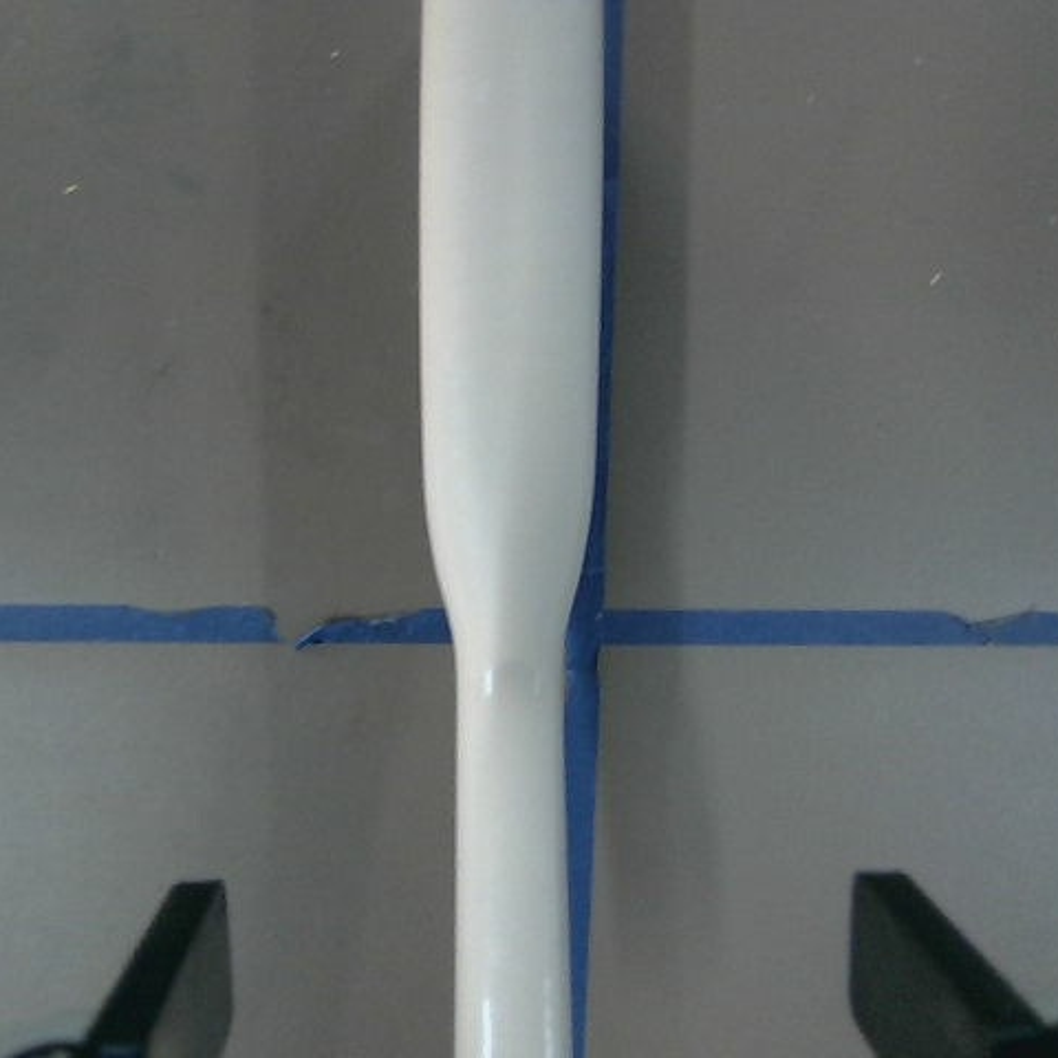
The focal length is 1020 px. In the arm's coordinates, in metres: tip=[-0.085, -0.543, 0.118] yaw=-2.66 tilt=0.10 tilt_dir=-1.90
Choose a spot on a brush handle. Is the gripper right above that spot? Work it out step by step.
Brush handle: at (510, 67)
Going straight down, the gripper lands at: (505, 817)
Offset right in the picture: about 0.005 m
Offset up in the picture: about 0.153 m
Picture right, in the arm's axes = (cos(yaw), sin(yaw)) = (cos(-2.66), sin(-2.66)) = (-0.886, -0.463)
Picture up, in the arm's axes = (-sin(yaw), cos(yaw)) = (0.463, -0.886)
Move = offset right * picture right + offset up * picture up = 0.005 * (-0.886, -0.463) + 0.153 * (0.463, -0.886) = (0.066, -0.138) m
New position = tip + move = (-0.085, -0.543) + (0.066, -0.138) = (-0.019, -0.681) m
Length of the move = sqrt(0.066^2 + (-0.138)^2) = 0.153 m
Lined up (within 0.02 m)? 0.153 >= 0.02, so no
